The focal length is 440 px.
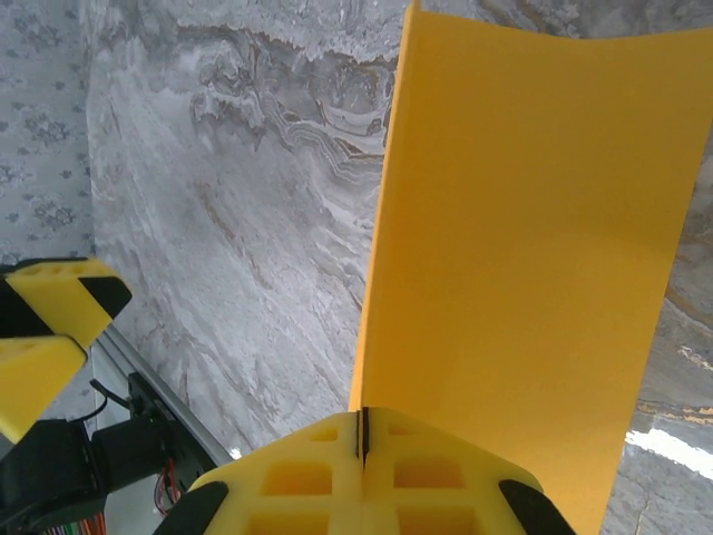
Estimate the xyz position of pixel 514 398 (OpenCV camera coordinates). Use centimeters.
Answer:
(5.7, 4.7, 15.8)

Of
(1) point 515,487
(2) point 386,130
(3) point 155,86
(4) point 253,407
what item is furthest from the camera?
(3) point 155,86

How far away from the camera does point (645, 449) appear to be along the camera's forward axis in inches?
5.49

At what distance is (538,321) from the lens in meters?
0.151

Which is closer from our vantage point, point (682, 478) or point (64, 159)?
point (682, 478)

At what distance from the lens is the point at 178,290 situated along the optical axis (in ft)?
1.314

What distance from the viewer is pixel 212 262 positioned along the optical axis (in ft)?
1.128

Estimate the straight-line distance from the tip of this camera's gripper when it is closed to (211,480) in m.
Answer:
0.037

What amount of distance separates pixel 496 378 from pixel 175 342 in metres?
0.352

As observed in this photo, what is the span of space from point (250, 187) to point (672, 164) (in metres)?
0.232

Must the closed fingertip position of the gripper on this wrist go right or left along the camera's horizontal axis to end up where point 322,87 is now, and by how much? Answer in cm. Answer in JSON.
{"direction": "left", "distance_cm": 2.0}

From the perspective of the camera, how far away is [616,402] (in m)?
0.142

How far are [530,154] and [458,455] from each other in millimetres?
111

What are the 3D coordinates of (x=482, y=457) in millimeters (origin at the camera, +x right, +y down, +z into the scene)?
(20, 30, 69)

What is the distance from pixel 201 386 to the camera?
1.289 ft

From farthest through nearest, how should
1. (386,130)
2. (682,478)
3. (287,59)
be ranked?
(287,59) → (386,130) → (682,478)

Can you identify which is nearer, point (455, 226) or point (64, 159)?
point (455, 226)

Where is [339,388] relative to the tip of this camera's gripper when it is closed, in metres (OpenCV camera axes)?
(-0.012, 0.033, 0.156)

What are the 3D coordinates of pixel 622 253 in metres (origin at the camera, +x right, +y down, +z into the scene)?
(0.083, -0.005, 0.135)

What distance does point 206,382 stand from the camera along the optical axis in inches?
15.04

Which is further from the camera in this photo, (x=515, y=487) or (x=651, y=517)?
(x=651, y=517)

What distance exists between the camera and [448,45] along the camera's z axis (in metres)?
0.150

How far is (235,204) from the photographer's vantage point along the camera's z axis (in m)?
0.305

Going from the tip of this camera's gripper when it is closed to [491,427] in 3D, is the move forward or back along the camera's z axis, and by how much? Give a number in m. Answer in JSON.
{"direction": "forward", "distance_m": 0.068}

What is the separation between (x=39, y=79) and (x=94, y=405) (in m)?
0.497

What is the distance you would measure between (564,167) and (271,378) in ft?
0.763

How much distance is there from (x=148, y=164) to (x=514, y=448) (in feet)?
1.307
